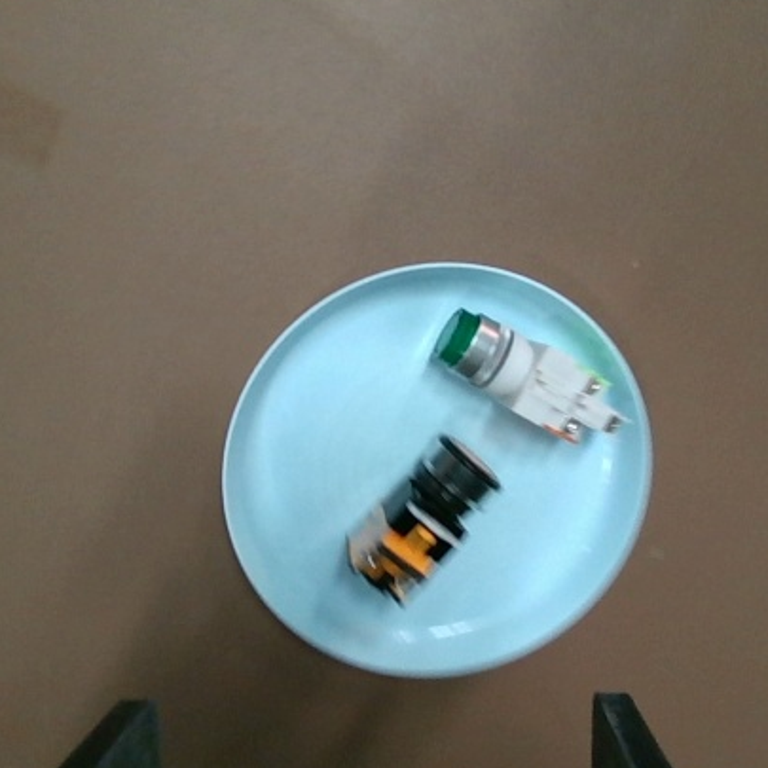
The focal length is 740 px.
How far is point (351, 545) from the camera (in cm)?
32.3
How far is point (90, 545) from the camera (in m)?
0.316
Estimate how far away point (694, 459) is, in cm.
35.0
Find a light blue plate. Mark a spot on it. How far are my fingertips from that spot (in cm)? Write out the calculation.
Where the fingertips would meet: at (380, 712), depth: about 16.4 cm
Light blue plate: at (347, 399), depth: about 31.4 cm
Ahead = object depth - fingertip depth = 31.4 - 16.4 = 15.0 cm
Right of the fingertips: about -2.3 cm
Down from the fingertips: about -7.7 cm
Distance = sqrt(ahead^2 + right^2 + down^2) = sqrt(15.0^2 + (-2.3)^2 + (-7.7)^2) = 17.0 cm
